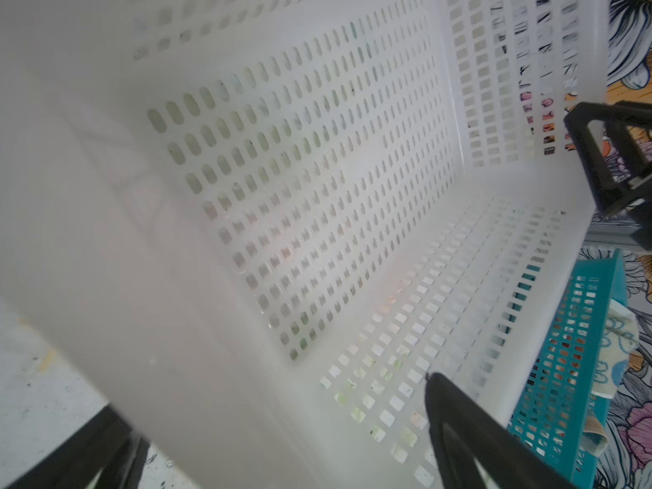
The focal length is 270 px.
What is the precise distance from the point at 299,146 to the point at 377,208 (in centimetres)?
9.1

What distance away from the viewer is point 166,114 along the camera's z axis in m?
0.127

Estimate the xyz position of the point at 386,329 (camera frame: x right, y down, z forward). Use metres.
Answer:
(0.046, 0.062, 0.225)

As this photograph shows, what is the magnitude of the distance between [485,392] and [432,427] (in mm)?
106

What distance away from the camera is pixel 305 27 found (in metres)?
0.174

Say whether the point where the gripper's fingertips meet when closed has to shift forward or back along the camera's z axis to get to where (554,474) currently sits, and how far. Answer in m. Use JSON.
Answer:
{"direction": "back", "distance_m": 0.029}

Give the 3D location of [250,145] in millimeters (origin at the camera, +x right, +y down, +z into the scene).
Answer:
(-46, -56, 159)

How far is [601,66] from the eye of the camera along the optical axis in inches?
9.22

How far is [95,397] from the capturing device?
0.400 feet

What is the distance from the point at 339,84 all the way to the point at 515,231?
203mm

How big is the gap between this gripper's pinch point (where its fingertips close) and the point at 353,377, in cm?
12.1

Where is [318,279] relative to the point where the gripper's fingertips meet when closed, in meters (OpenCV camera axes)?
(0.006, -0.024, 0.114)

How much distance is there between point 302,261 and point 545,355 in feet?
1.448

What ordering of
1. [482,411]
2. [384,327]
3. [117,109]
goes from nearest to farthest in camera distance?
[482,411] → [117,109] → [384,327]

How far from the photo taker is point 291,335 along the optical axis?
198 millimetres

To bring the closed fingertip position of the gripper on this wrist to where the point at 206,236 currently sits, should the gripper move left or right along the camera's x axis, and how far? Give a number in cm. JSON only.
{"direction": "left", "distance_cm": 5.6}

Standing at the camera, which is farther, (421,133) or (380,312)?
(421,133)

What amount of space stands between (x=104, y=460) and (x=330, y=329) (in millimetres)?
168

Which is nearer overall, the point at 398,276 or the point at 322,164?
the point at 322,164

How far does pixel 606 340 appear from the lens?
551 millimetres

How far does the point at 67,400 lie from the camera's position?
4.51 inches

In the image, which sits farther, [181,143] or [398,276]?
[398,276]

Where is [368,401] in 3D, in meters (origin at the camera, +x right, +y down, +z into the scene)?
(0.027, 0.099, 0.193)

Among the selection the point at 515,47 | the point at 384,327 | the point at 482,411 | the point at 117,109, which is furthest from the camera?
the point at 515,47

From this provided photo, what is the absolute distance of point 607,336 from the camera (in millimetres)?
551

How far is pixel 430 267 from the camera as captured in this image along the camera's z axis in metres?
0.259

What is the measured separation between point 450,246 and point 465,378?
0.116 metres
